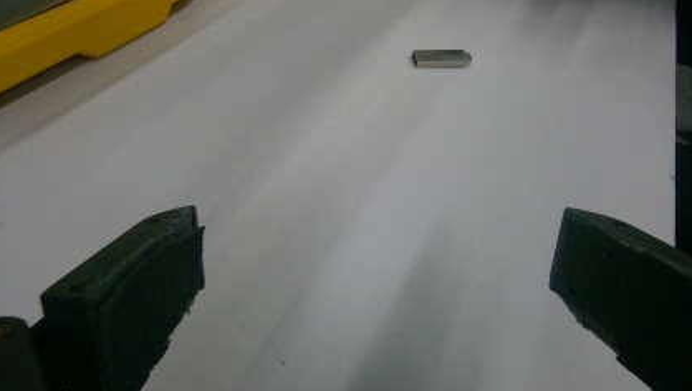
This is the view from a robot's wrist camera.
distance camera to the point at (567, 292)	0.086 meters
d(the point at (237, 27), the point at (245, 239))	0.154 meters
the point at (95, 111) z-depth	0.182 meters
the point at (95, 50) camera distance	0.197 meters
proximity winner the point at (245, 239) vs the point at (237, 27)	The point at (245, 239)
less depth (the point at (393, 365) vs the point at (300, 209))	The point at (393, 365)
